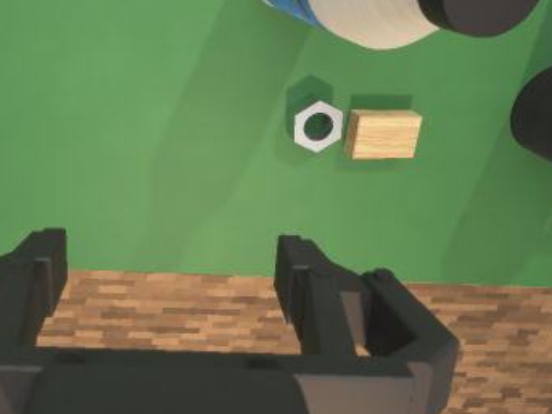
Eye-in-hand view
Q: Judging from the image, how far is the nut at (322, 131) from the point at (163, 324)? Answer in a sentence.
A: That's roughly 138.5 centimeters.
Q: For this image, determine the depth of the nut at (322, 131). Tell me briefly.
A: Roughly 33.4 centimeters from the viewpoint.
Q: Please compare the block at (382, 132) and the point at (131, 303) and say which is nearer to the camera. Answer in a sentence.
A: It looks like the block at (382, 132) is nearer.
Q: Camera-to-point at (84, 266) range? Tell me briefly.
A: About 34.5 centimeters.
